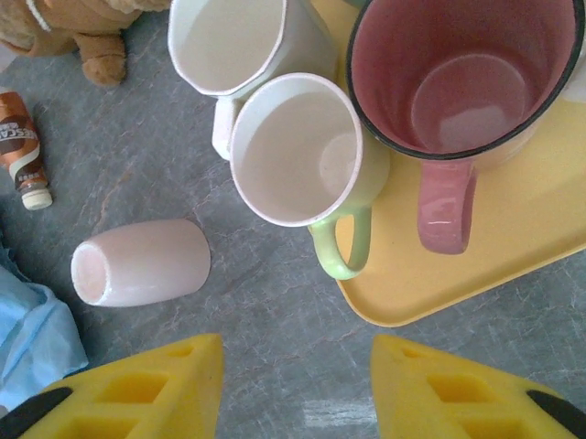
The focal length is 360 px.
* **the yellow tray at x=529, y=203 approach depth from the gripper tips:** 14.1cm
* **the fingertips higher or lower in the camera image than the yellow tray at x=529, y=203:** lower
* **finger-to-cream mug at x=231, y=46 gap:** 20.3cm
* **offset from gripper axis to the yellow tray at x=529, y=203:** 15.0cm to the right; 2.0cm down
